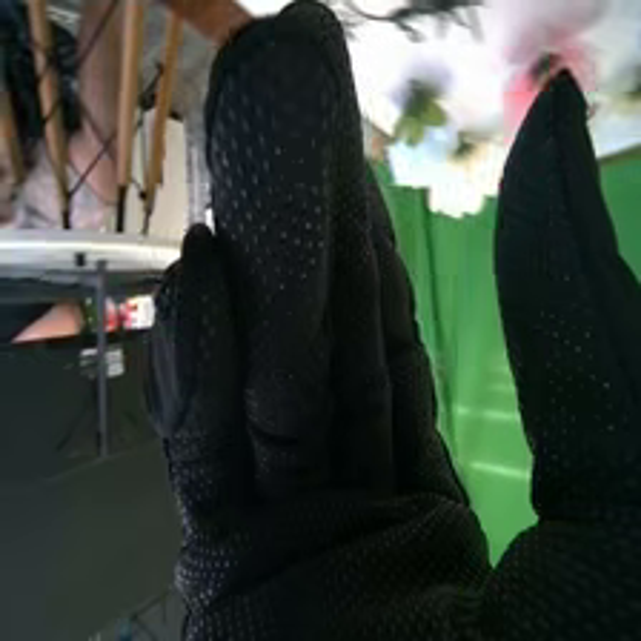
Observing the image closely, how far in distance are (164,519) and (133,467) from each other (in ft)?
0.352

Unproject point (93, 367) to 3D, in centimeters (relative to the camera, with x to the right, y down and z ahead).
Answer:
(-51.7, 6.2, 71.9)

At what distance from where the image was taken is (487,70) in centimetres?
22.1

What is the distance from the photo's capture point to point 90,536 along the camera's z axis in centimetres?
69.0

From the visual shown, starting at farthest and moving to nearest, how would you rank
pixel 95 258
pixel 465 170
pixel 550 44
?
1. pixel 95 258
2. pixel 465 170
3. pixel 550 44

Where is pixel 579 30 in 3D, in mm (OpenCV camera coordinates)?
(154, -98, 193)

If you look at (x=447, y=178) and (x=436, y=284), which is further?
(x=436, y=284)

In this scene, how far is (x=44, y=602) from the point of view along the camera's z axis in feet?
2.067

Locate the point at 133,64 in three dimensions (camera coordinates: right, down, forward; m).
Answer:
(-0.393, -0.295, 0.661)

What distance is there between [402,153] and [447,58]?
44mm

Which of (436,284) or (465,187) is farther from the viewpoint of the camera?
(436,284)

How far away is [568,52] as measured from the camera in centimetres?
20.0

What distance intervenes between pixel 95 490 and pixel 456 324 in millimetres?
1227

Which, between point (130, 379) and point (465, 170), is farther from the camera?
point (130, 379)

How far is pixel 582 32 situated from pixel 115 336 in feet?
2.844

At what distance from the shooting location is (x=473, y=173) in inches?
11.37

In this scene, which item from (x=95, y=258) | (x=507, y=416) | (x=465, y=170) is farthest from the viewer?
(x=507, y=416)

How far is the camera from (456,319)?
1.319 metres

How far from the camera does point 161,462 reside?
2.654 ft

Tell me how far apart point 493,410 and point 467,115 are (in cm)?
116.0

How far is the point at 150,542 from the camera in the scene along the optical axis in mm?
776

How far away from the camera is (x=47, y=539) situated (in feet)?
2.102

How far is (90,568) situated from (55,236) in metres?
0.416
